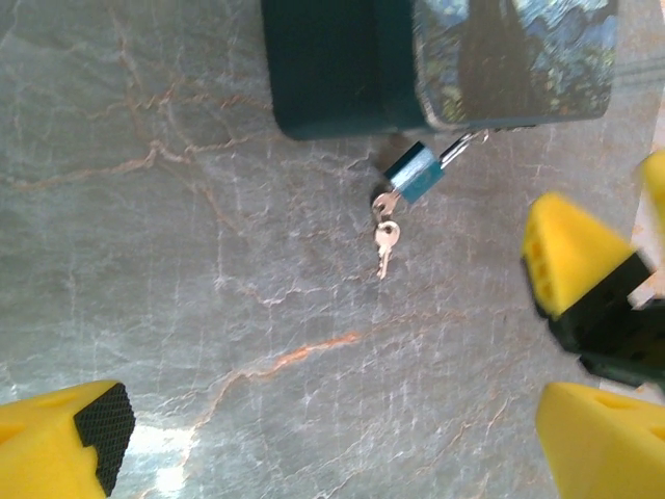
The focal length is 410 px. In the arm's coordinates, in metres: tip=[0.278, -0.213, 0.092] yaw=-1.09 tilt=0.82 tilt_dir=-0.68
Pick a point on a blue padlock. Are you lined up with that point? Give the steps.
Blue padlock: pixel (414, 173)
Where the gripper would land, going straight down: (182, 321)
Gap right in the image ~ 0.113 m
Gap up in the image ~ 0.054 m
Image right, in the arm's axes = (cos(yaw), sin(yaw)) = (cos(-1.09), sin(-1.09)) = (0.462, -0.887)
Image up, in the arm's axes = (-sin(yaw), cos(yaw)) = (0.887, 0.462)
Move = gap right * image right + gap up * image up = 0.113 * (0.462, -0.887) + 0.054 * (0.887, 0.462) = (0.100, -0.075) m
Goal = tip + move = (0.278, -0.213) + (0.100, -0.075) = (0.378, -0.288) m
Length of the move = sqrt(0.100**2 + (-0.075)**2) = 0.125 m
Lined up (within 0.02 m)? 0.125 >= 0.02, so no
